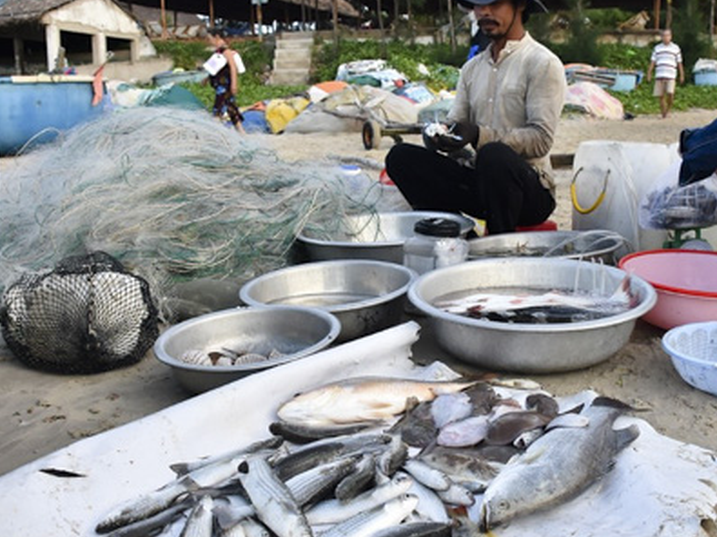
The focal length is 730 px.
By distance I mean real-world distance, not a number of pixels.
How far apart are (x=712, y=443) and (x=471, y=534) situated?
113 centimetres

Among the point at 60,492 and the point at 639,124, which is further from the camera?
the point at 639,124

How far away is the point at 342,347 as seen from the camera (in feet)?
9.95

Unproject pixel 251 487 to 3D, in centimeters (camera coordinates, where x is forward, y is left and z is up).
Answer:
(214, 31, -63)

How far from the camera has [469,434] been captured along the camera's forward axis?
2.46 metres

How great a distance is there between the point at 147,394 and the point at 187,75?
2063 centimetres

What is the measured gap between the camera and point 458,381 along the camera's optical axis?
2.95 m

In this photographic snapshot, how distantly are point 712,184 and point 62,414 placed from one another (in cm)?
342

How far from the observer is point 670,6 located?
28083 mm

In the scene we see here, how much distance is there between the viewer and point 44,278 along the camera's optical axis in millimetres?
3471

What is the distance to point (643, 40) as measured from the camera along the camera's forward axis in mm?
26516

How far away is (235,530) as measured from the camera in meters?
2.01

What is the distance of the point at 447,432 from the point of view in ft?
8.13

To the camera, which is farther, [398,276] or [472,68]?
[472,68]

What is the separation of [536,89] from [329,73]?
20.2 meters

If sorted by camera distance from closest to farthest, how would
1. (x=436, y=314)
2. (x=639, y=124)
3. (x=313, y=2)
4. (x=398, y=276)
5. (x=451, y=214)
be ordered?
(x=436, y=314), (x=398, y=276), (x=451, y=214), (x=639, y=124), (x=313, y=2)

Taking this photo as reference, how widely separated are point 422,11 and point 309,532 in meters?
33.2

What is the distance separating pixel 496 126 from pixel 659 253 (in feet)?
4.56

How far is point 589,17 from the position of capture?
92.0ft

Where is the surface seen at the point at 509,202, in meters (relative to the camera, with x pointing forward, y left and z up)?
(4.37, -0.91, 0.40)

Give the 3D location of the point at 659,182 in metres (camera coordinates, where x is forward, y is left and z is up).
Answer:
(3.94, -1.67, 0.48)

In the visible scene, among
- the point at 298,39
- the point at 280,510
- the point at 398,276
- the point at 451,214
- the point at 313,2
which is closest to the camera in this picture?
the point at 280,510

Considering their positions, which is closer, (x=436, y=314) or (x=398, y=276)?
(x=436, y=314)
